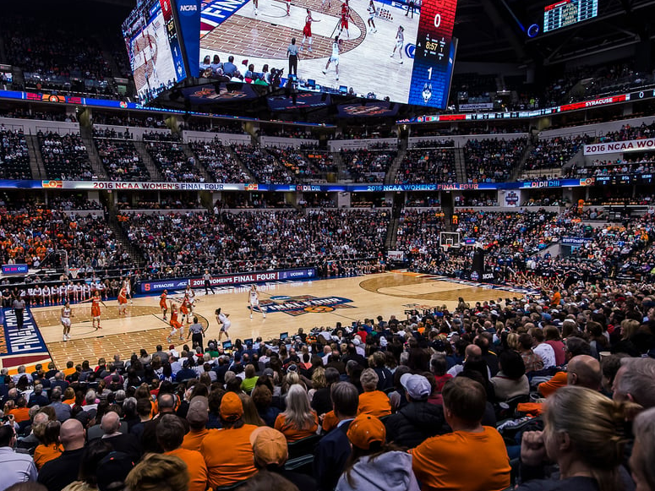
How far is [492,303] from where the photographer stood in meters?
22.1

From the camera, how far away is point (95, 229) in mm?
35195

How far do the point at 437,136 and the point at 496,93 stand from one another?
297 inches

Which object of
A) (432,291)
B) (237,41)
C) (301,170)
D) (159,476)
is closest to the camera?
(159,476)

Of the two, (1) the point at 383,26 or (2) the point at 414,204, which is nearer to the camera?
(1) the point at 383,26

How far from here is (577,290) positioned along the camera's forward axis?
23.6 m

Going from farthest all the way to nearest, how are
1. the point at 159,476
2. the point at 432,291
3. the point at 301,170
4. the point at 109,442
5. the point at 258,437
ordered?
the point at 301,170 → the point at 432,291 → the point at 109,442 → the point at 258,437 → the point at 159,476

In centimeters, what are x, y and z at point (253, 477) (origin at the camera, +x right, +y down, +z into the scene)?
(-34, 107, 223)

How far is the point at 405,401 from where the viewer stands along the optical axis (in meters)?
6.65

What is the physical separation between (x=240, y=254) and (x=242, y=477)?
3463 centimetres

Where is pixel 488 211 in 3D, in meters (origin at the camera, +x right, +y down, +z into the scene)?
(15.57, -3.22, 49.89)

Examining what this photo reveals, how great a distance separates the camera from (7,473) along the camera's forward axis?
4.10m

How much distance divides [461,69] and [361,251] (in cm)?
2849

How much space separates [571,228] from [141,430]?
41.0 meters

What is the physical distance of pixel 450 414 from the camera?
347 cm

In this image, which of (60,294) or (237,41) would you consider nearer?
(237,41)

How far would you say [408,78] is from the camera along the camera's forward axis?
2635 cm

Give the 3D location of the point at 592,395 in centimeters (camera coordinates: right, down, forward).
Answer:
(121, 70, 235)

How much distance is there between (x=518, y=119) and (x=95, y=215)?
43.3 metres

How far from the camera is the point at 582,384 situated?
4.58 meters

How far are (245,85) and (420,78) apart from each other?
9.94 meters

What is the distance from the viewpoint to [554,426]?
234 centimetres

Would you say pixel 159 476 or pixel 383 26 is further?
pixel 383 26
